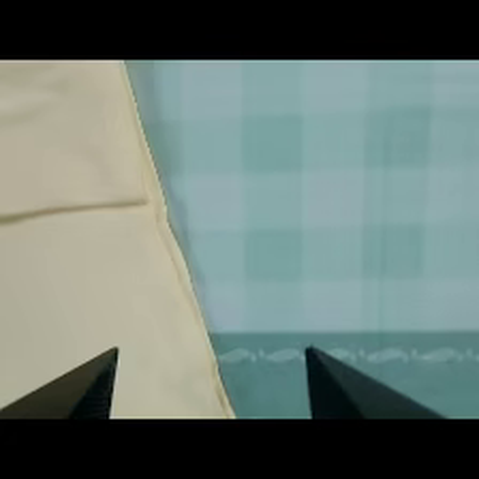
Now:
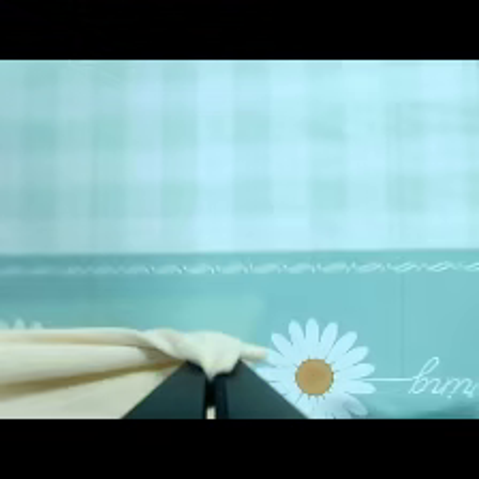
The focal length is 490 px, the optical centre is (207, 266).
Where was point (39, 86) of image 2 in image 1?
out of view
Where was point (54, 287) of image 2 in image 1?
out of view
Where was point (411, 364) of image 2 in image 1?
out of view
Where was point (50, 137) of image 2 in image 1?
out of view
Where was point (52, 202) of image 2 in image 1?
out of view
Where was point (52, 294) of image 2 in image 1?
out of view
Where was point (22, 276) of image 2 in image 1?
out of view
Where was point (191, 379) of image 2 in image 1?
on the gripper
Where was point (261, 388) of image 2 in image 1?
on the gripper
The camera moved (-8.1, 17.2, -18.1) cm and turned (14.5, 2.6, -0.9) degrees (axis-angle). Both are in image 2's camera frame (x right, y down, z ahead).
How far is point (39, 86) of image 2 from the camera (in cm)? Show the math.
Match in image 1: out of view, so can't triangulate
Depth by eye ~ 58.0 cm
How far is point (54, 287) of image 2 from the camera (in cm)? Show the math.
Match in image 1: out of view, so can't triangulate
Depth by eye ~ 54.8 cm
